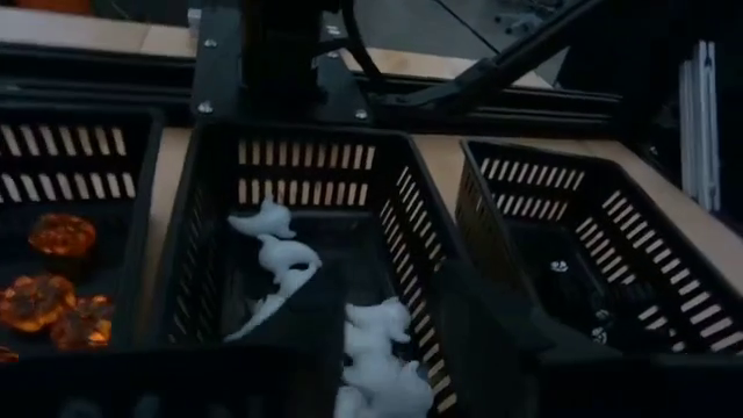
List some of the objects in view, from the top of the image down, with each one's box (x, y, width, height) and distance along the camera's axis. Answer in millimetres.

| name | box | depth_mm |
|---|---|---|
| black plastic basket | [0, 103, 163, 256] | 185 |
| black plastic basket | [152, 124, 315, 291] | 227 |
| black plastic basket | [456, 140, 287, 213] | 256 |
| white plastic figurine | [228, 194, 68, 45] | 199 |
| orange translucent pumpkin | [29, 214, 67, 44] | 171 |
| white plastic figurine | [257, 235, 65, 41] | 183 |
| orange translucent pumpkin | [0, 274, 75, 58] | 146 |
| orange translucent pumpkin | [51, 295, 63, 56] | 144 |
| white plastic figurine | [346, 297, 65, 46] | 172 |
| white plastic figurine | [345, 322, 46, 37] | 157 |
| white plastic figurine | [342, 352, 60, 45] | 143 |

